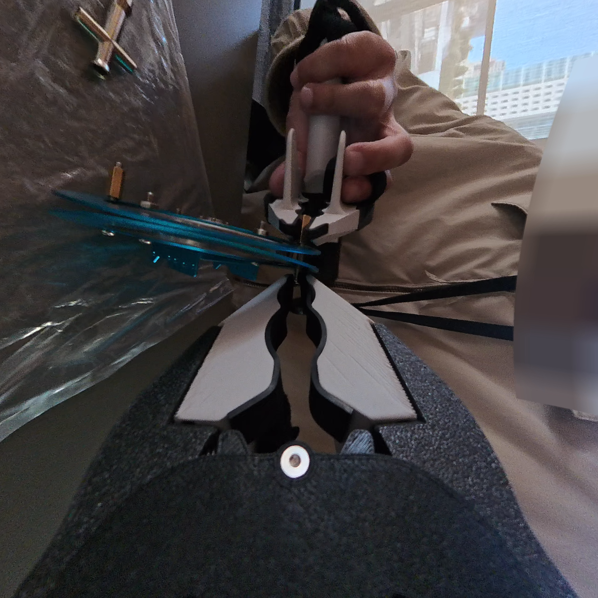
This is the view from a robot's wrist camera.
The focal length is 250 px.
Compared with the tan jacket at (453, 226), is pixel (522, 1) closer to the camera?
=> no
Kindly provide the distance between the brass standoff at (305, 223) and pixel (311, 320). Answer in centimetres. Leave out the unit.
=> 5.7
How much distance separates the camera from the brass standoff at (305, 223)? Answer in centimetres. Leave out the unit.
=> 13.3
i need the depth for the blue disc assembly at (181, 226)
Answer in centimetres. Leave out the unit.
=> 8.7
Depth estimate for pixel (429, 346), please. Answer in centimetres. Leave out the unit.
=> 27.5
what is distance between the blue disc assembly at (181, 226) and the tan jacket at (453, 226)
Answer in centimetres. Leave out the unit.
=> 28.7
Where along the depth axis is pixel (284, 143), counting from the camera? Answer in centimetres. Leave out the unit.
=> 41.3
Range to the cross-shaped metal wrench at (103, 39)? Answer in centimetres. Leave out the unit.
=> 12.6
